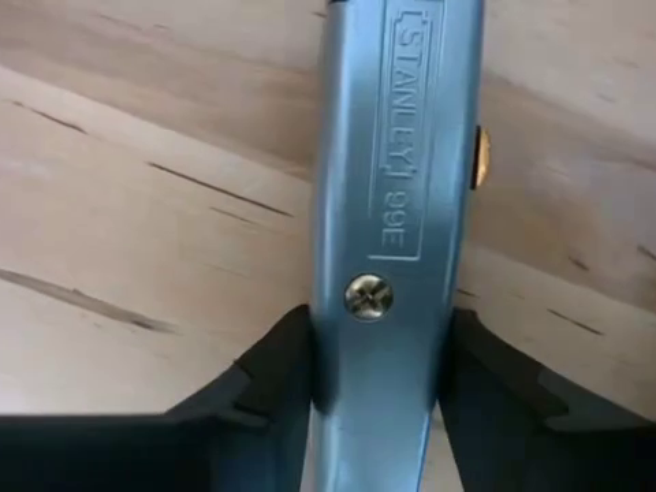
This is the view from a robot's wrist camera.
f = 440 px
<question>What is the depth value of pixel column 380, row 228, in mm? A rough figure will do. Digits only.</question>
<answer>79</answer>
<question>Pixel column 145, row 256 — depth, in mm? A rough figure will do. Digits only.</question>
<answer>95</answer>
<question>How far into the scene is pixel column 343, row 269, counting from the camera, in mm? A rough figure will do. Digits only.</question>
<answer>81</answer>
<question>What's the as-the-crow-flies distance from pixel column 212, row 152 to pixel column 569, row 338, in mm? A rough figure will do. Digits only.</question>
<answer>90</answer>
